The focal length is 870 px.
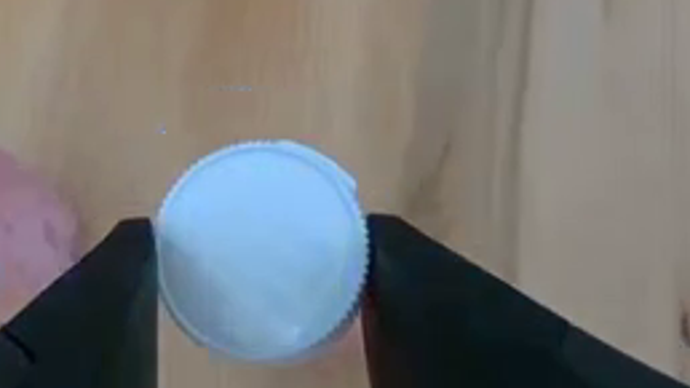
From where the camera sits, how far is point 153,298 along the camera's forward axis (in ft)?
0.30

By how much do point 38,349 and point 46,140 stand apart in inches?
4.32

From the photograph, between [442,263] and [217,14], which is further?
[217,14]

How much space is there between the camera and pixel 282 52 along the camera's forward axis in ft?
0.57

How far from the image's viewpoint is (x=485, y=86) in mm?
324

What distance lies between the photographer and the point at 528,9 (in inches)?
13.00

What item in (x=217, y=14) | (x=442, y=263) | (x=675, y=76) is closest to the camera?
(x=442, y=263)

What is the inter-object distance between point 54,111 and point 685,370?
22.2cm

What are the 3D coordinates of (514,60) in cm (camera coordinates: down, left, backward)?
(-4.9, -5.9, -32.6)

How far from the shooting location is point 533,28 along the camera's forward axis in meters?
0.33

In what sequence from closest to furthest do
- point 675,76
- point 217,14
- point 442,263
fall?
point 442,263 → point 217,14 → point 675,76

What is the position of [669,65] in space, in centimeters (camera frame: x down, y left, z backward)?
(-4.6, -11.0, -32.5)

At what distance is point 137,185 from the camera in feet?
0.55

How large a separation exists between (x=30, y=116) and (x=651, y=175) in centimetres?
22.0

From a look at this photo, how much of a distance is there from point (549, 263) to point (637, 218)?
3.3cm

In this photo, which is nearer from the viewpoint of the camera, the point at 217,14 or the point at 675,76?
the point at 217,14

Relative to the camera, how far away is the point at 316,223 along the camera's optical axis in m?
0.10

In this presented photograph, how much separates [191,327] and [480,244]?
222mm

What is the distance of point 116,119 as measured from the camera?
17.1cm

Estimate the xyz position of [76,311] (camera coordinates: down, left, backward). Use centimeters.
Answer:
(1.1, 2.4, -7.7)

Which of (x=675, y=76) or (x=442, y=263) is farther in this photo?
(x=675, y=76)

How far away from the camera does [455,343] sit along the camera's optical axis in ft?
0.26

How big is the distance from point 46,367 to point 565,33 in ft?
0.95
